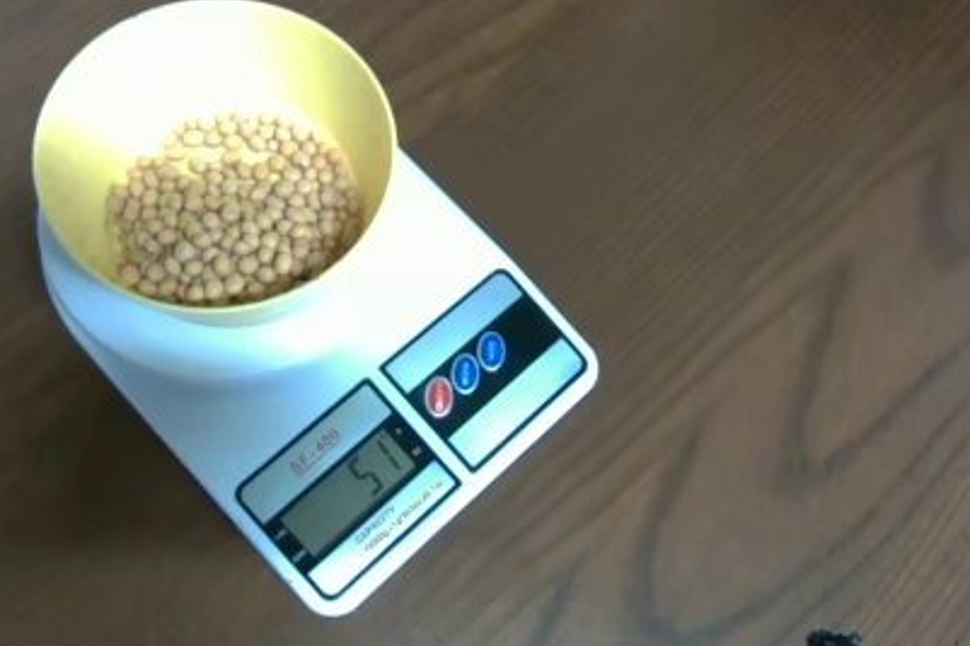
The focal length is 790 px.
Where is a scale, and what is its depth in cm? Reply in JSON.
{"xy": [494, 310], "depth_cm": 32.1}
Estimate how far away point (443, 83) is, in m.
0.374
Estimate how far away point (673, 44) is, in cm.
39.2
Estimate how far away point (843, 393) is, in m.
0.346
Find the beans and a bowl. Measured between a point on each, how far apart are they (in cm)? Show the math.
Beans: at (235, 211), depth ≈ 29.6 cm
Bowl: at (223, 52), depth ≈ 28.9 cm
Offset across the image ≈ 5.7 cm
Depth offset = 29.6 - 28.9 = 0.7 cm
Straight-line distance = √(offset across the image² + depth offset²) = √(5.7² + 0.7²) = 5.7 cm
